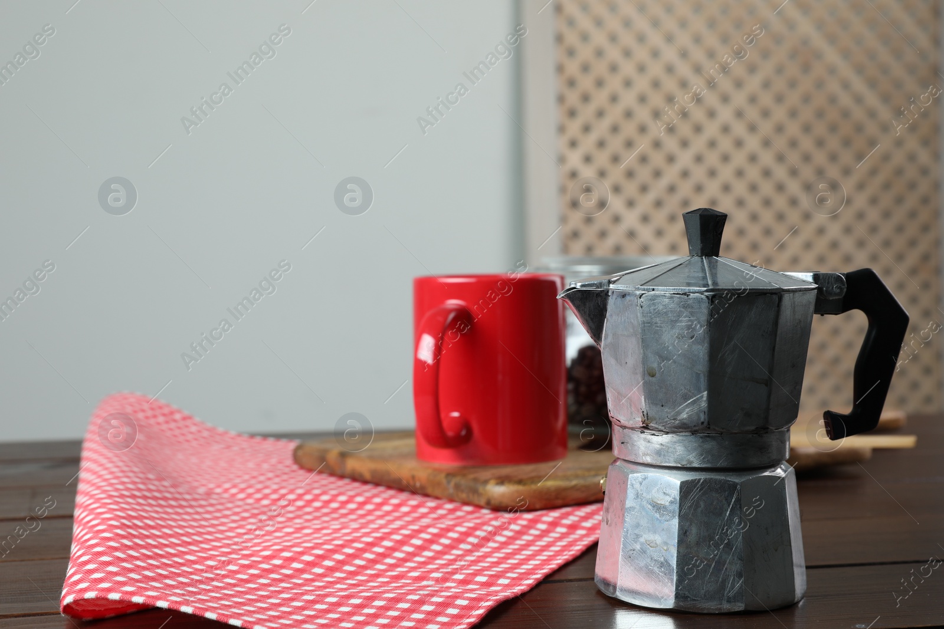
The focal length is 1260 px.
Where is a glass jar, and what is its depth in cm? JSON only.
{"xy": [586, 350], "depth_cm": 75.6}
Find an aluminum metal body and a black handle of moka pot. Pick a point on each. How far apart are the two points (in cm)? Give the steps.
Aluminum metal body: pixel (701, 424), depth ≈ 50.6 cm
Black handle of moka pot: pixel (871, 350), depth ≈ 53.2 cm
Difference in the image plane ≈ 8.2 cm
Depth difference = 53.2 − 50.6 = 2.6 cm
Distance = √(difference in the image plane² + depth difference²) = √(8.2² + 2.6²) = 8.6 cm
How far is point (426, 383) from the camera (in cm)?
65.0
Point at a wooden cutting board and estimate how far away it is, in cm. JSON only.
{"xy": [531, 477], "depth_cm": 64.3}
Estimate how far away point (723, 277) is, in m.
0.503
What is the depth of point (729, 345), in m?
0.502
